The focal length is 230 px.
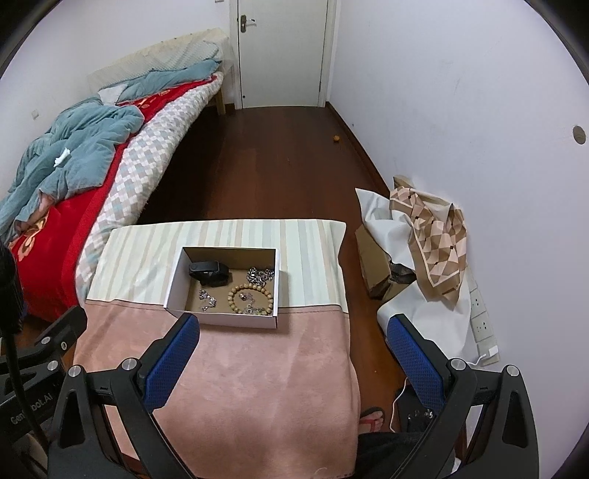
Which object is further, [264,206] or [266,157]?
[266,157]

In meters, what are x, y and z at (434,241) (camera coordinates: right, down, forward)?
(0.490, -0.031, 0.676)

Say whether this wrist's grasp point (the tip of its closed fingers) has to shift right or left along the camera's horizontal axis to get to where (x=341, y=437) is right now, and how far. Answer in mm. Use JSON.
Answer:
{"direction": "right", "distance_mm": 78}

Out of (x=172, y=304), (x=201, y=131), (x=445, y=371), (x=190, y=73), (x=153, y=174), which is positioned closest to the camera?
(x=445, y=371)

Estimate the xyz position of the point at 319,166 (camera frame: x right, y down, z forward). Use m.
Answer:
(0.172, -0.545, 1.408)

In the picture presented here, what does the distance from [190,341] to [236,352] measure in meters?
0.29

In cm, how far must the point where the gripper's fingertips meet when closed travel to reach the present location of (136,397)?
9.7

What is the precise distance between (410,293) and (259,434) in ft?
2.14

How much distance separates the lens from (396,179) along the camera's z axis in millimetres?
905

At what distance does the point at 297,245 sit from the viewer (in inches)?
18.96

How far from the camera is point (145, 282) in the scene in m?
0.41

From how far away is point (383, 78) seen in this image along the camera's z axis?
0.94m

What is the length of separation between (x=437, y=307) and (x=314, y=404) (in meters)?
0.58

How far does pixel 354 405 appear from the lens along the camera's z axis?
1.035 feet

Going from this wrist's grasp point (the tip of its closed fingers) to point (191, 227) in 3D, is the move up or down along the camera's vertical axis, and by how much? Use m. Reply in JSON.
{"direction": "up", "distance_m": 0.089}

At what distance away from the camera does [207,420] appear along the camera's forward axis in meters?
0.28

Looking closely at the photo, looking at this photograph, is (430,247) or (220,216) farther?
(220,216)

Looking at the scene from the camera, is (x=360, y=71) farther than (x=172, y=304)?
Yes

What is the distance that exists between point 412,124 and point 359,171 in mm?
592

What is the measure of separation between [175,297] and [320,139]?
1.66 meters

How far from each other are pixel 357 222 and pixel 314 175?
1.406ft

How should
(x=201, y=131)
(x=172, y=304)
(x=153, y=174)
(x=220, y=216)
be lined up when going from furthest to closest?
(x=201, y=131) > (x=220, y=216) > (x=153, y=174) > (x=172, y=304)

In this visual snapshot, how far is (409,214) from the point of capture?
2.729 ft

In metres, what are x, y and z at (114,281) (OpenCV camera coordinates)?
(-0.413, 0.073, 0.401)

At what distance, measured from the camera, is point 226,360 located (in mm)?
340

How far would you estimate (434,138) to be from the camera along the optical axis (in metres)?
0.71

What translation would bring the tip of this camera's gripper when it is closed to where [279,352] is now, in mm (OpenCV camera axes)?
(-25, 135, 226)
